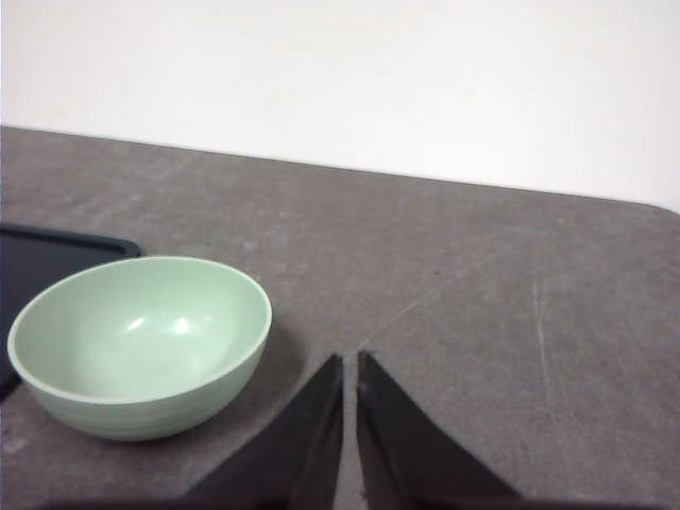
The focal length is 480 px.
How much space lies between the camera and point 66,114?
720mm

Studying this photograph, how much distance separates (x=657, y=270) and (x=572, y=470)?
1.107 feet

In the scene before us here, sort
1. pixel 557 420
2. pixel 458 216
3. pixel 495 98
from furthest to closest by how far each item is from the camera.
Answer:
pixel 495 98, pixel 458 216, pixel 557 420

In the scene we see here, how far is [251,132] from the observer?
71.1 cm

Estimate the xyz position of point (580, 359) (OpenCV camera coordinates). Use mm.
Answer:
(178, 82, 372)

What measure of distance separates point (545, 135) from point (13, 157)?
2.337ft

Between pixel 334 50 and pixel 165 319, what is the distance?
18.10 inches

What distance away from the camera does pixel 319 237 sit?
1.678 feet

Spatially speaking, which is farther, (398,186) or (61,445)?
(398,186)

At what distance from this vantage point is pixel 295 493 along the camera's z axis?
0.068 metres

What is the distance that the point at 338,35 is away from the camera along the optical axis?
0.645m

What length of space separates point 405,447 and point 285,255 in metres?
0.397

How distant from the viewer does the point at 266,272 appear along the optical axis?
43.7cm

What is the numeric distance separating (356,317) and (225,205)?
24.8cm

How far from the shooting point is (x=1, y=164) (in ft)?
1.947

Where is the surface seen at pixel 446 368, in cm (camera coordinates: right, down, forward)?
(7.0, 8.3, 34.6)

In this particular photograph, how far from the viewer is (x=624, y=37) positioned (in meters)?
0.616

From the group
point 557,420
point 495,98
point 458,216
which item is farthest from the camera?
point 495,98

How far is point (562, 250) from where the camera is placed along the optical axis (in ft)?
1.787

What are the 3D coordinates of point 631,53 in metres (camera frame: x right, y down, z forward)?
(0.365, -0.259, 0.623)

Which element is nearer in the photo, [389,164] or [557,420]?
[557,420]

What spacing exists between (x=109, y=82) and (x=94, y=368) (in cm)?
53.0

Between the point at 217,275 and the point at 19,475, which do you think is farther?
the point at 217,275
